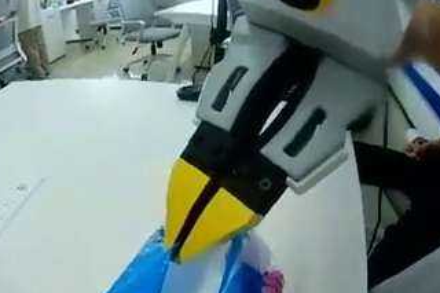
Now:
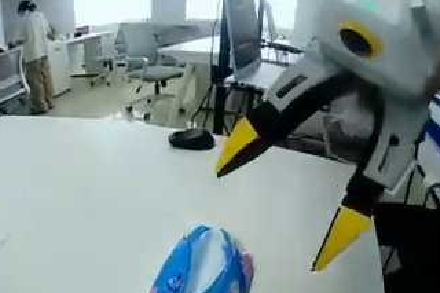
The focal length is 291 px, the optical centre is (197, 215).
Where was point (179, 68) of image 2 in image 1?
[175, 29]
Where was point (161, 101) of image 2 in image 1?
[158, 61]
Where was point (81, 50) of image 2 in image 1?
[74, 16]
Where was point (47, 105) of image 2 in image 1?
[43, 71]
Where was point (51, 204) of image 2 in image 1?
[76, 152]
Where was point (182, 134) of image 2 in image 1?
[188, 88]
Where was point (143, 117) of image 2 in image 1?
[140, 78]
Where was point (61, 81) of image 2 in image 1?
[55, 48]
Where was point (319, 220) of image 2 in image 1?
hidden
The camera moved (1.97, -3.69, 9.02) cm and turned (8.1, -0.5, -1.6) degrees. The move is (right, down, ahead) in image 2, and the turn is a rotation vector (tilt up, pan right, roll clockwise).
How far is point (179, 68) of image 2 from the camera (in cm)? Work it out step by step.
Match in image 1: (175, 29)
Lens distortion: too large to triangulate
Depth ≈ 253.9 cm
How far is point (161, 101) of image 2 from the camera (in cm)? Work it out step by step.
Match in image 1: (158, 61)
Lens distortion: too large to triangulate
Depth ≈ 281.9 cm
